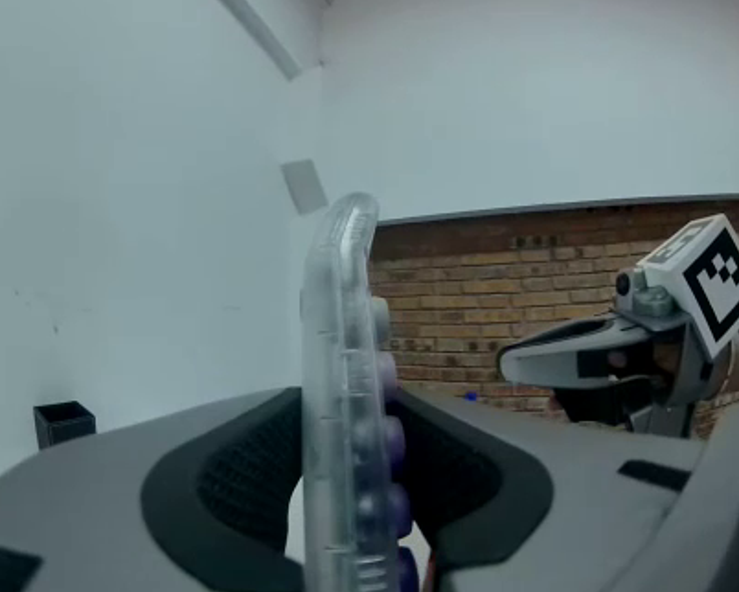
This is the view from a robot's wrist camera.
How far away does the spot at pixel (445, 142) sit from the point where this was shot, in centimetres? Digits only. 104.8
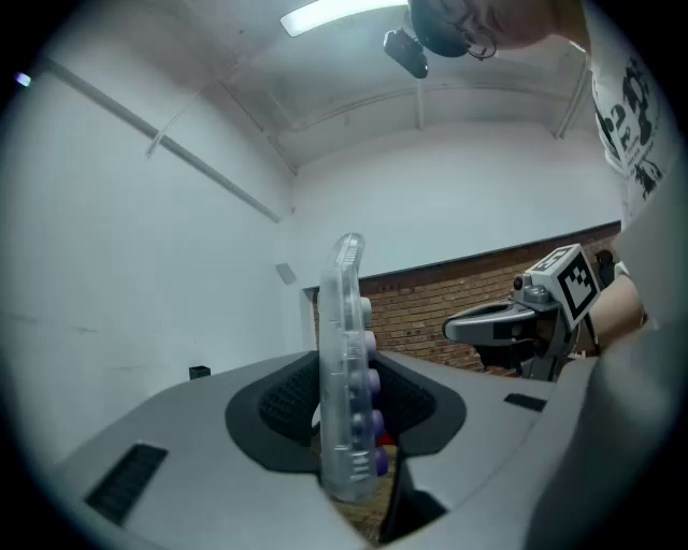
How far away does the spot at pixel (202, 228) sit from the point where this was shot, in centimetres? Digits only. 86.9
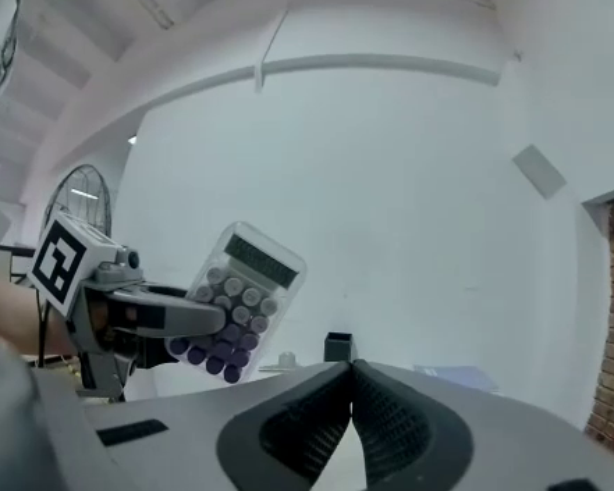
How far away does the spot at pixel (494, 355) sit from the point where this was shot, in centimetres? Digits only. 56.4
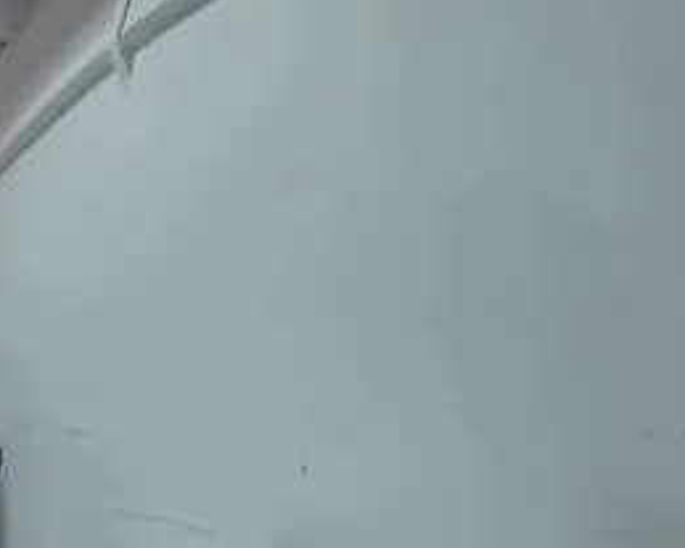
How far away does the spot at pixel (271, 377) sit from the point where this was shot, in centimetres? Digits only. 57.9
